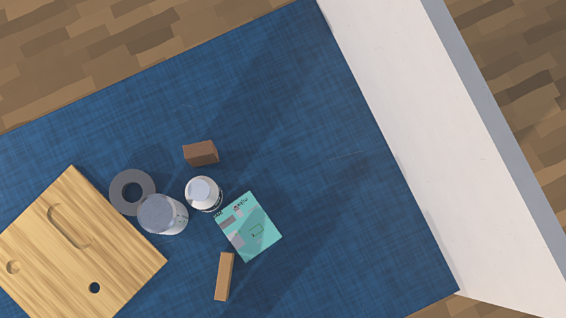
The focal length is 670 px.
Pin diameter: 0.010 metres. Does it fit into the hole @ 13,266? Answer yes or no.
yes
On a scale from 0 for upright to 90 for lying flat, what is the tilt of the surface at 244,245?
about 90 degrees
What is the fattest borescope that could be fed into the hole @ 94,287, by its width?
about 0.018 metres
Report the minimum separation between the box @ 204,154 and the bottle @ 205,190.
about 0.025 metres
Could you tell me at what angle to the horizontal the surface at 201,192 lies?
about 0 degrees
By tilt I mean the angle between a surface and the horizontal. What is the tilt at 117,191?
about 0 degrees
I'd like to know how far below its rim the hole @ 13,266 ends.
about 0.004 metres
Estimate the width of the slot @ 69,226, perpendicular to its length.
about 0.034 metres
